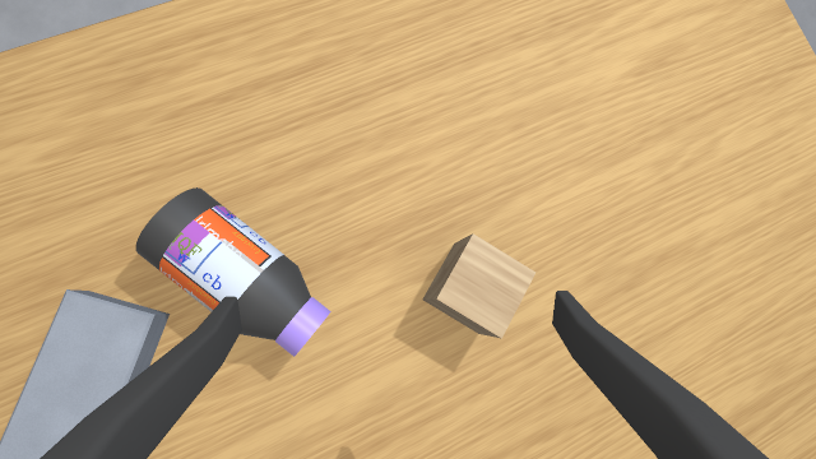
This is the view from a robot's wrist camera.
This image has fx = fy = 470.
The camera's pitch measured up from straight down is 13°.
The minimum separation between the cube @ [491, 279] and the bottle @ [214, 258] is 2.2 in.
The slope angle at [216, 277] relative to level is 15°.
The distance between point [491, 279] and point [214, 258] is 5.6 in.
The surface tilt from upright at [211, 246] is 80°.
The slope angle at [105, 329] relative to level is 0°.
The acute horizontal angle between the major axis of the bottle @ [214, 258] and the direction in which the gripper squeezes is 39°.
